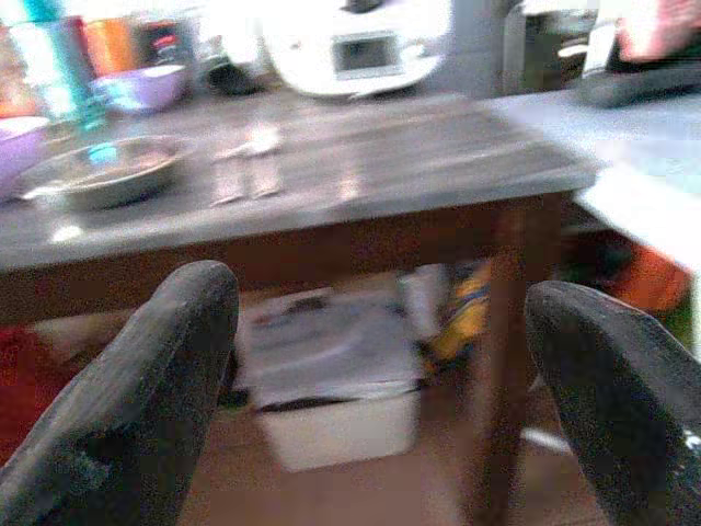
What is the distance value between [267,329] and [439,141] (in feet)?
1.975

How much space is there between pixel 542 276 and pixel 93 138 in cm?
66.4

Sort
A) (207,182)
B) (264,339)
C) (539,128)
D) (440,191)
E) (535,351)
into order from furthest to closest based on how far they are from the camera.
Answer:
(264,339), (539,128), (207,182), (440,191), (535,351)

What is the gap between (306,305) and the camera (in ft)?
3.290

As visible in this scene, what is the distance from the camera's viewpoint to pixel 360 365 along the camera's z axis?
0.881m

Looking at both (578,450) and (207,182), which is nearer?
(578,450)

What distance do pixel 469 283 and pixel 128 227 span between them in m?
0.668

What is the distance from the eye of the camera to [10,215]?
43.6cm

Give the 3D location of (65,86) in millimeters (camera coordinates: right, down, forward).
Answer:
(-432, -264, 663)

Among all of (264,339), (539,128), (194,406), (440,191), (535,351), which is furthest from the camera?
(264,339)

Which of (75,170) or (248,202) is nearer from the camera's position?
(248,202)

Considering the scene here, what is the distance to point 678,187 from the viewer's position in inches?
14.33

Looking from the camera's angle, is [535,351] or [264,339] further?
[264,339]

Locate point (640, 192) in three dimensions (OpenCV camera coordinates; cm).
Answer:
(23.6, -5.9, 36.9)

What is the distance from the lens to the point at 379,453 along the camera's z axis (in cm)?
100.9

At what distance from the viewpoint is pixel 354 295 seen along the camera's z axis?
1.004 metres

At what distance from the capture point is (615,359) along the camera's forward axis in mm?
70

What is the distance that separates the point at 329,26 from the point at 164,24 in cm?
36.6

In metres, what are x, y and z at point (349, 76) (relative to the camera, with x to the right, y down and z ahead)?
(-0.008, -0.300, 0.717)

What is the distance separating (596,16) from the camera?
0.705 m

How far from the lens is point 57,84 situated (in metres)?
0.632

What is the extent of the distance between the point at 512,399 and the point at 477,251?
0.253m

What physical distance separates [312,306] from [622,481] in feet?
3.114
